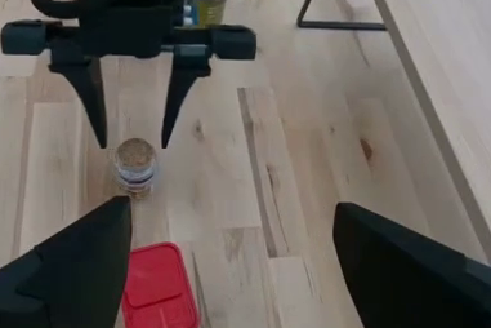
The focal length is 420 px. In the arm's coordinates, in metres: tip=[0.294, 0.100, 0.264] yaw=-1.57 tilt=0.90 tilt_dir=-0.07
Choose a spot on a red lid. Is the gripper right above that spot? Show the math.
Red lid: at (159, 298)
Where the gripper would land: (186, 324)
Error right in the image ≈ -0.019 m
Error up in the image ≈ 0.015 m
Image right, in the arm's axes = (cos(yaw), sin(yaw)) = (cos(-1.57), sin(-1.57)) = (0.001, -1.000)
Image up, in the arm's axes = (-sin(yaw), cos(yaw)) = (1.000, 0.001)
Move = error right × image right + error up × image up = -0.019 × (0.001, -1.000) + 0.015 × (1.000, 0.001) = (0.015, 0.019) m
Goal = tip + move = (0.294, 0.100) + (0.015, 0.019) = (0.309, 0.119) m
Distance to move = √(0.015² + 0.019²) = 0.024 m
Lined up (within 0.02 m)? 0.024 ≥ 0.02, so no
